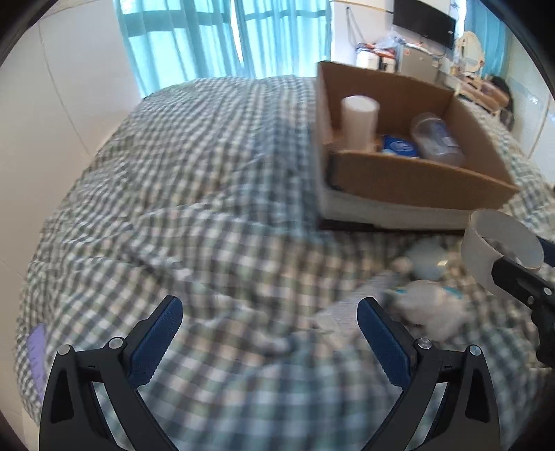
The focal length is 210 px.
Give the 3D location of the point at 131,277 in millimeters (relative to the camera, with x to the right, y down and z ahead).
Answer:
(-136, 39, 177)

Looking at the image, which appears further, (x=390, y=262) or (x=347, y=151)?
(x=390, y=262)

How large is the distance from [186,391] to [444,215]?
0.251m

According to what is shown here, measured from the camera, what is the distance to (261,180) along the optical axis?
0.229m

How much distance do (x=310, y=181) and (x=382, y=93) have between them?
174 mm

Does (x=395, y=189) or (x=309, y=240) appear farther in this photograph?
(x=309, y=240)

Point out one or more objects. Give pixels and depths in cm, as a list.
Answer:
- checked bedspread [194,194]: 23.8 cm

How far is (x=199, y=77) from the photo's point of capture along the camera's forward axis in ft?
3.322

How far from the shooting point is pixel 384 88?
0.206 metres

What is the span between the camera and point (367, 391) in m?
0.097

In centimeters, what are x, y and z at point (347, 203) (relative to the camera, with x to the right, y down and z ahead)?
(6.4, -2.8, 16.5)

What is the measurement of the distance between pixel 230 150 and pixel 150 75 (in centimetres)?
92.5

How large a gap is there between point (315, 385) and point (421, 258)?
16.3 cm

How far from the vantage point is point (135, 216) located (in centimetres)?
23.9

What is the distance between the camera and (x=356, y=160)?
0.400 ft

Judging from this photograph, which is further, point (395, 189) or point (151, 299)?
point (151, 299)

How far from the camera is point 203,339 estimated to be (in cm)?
13.4

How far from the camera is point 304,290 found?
17.0 cm
